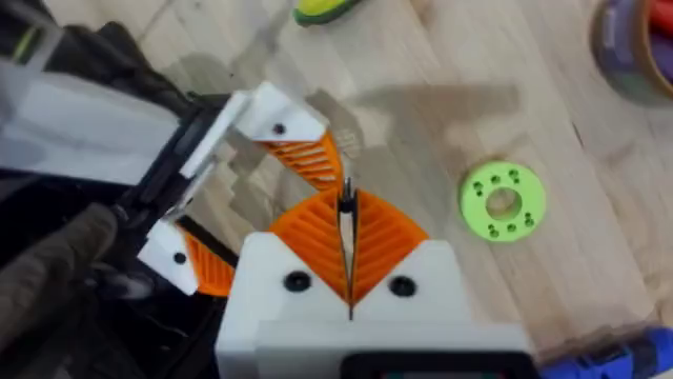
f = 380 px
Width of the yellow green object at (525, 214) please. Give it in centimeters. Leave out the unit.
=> 8.8
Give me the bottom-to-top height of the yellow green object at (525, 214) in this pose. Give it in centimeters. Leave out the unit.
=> 2.1
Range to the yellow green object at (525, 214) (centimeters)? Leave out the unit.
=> 41.8
